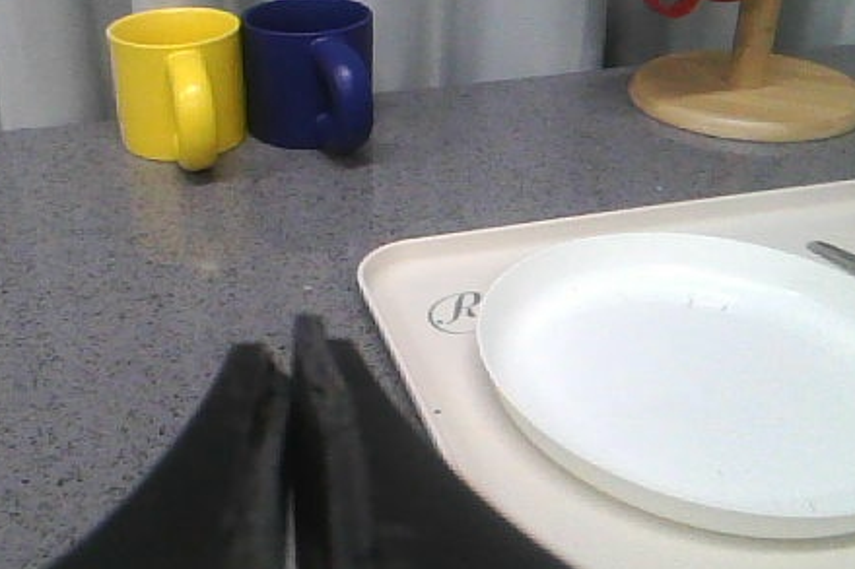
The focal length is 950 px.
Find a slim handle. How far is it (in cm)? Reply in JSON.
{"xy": [189, 76], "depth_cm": 58.0}
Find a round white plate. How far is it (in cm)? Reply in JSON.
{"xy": [716, 381], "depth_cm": 39.8}
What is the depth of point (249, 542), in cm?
7.3
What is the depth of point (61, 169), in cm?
62.8
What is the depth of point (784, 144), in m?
0.605
